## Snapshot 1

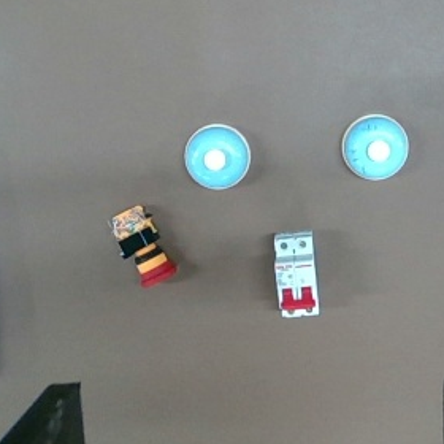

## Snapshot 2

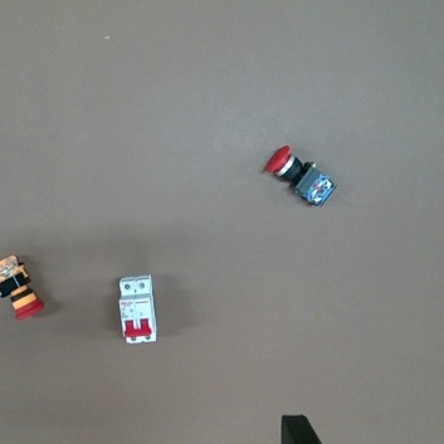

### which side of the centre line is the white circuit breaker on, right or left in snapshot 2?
left

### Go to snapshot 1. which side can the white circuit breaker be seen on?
right

